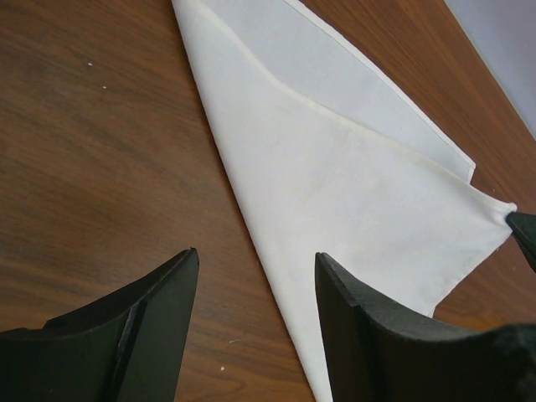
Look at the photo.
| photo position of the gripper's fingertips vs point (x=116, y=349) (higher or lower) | Higher |
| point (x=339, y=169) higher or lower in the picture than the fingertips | Higher |
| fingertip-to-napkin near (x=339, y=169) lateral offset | Right 8 cm |
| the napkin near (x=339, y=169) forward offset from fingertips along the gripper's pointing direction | 18 cm |
